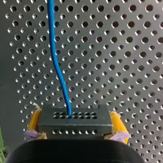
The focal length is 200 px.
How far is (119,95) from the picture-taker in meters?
0.318

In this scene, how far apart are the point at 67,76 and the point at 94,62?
0.047m

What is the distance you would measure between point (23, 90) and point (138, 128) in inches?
7.87

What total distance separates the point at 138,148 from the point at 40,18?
0.264 meters

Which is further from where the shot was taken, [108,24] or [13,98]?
[13,98]

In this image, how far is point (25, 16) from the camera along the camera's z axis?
0.941ft

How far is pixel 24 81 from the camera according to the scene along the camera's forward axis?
330 mm

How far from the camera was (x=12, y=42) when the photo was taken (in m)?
0.306

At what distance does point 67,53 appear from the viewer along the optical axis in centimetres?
30.1

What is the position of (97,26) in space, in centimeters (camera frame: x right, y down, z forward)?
(2.1, -7.4, 28.0)

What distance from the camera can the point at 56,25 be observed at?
0.290 m

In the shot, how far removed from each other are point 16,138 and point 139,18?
298 millimetres

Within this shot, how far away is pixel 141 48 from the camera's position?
0.284m

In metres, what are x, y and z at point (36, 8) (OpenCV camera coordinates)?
(-0.061, -0.099, 0.280)

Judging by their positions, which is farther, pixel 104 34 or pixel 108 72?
pixel 108 72

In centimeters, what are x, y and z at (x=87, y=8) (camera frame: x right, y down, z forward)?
(0.7, -9.7, 27.5)

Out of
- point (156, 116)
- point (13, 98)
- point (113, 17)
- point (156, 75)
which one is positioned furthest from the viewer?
point (13, 98)

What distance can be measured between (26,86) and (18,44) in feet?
0.235

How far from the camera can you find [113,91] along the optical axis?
316 millimetres

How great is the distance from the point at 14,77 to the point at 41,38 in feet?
0.269

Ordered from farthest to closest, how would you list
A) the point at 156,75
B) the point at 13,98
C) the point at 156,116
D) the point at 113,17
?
the point at 13,98
the point at 156,116
the point at 156,75
the point at 113,17

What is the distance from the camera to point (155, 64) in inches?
11.43
